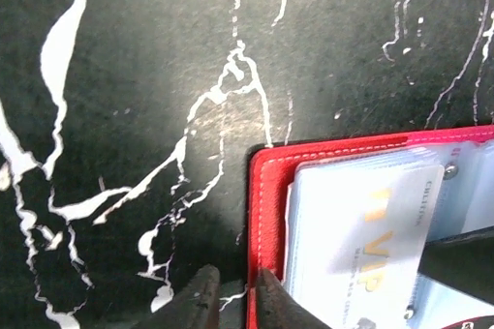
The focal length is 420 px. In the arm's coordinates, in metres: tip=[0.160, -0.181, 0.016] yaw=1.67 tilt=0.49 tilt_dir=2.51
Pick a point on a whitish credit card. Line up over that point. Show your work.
Whitish credit card: at (362, 238)
Going straight down, the gripper lands at: (232, 268)
Error right in the picture ≈ 0.045 m
Error up in the picture ≈ 0.011 m
Picture right, in the arm's axes = (cos(yaw), sin(yaw)) = (cos(1.67), sin(1.67)) = (-0.099, 0.995)
Picture up, in the arm's axes = (-sin(yaw), cos(yaw)) = (-0.995, -0.099)
Move = error right × picture right + error up × picture up = 0.045 × (-0.099, 0.995) + 0.011 × (-0.995, -0.099) = (-0.015, 0.044) m
New position = tip + move = (0.160, -0.181) + (-0.015, 0.044) = (0.145, -0.137) m
Distance to move = √((-0.015)² + 0.044²) = 0.046 m
Lined up to begin with (within 0.02 m)? 0.046 ≥ 0.02, so no
